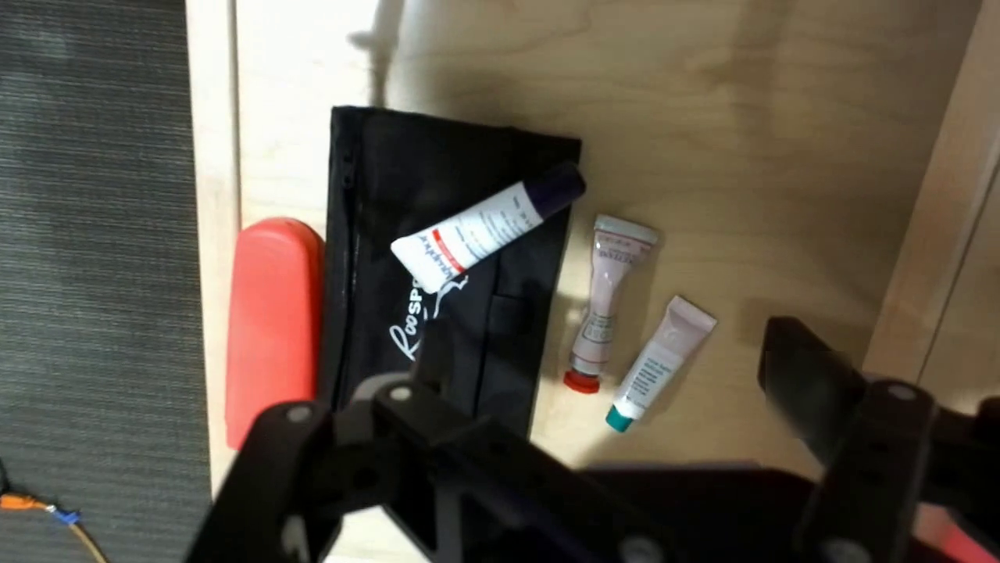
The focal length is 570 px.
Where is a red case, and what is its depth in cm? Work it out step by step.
Pixel: (273, 328)
Opposite edges: (227, 331), (318, 337)
Size in pixels = sqrt((318 - 227)^2 + (337 - 331)^2) = 91 px
True size ≈ 4.1 cm
Depth = focal length * true size / size in pixels = 570 * 4.1 / 91 = 25.7 cm
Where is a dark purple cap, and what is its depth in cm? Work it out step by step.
Pixel: (555, 190)
Opposite edges: (531, 201), (580, 176)
Size in pixels = sqrt((580 - 531)^2 + (201 - 176)^2) = 55 px
True size ≈ 2.1 cm
Depth = focal length * true size / size in pixels = 570 * 2.1 / 55 = 21.8 cm
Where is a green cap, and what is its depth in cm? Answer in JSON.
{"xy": [619, 419], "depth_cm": 26.8}
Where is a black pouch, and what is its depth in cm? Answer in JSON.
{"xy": [437, 167], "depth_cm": 23.3}
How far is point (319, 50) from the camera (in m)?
0.235
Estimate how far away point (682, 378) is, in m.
0.274
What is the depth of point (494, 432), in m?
0.096
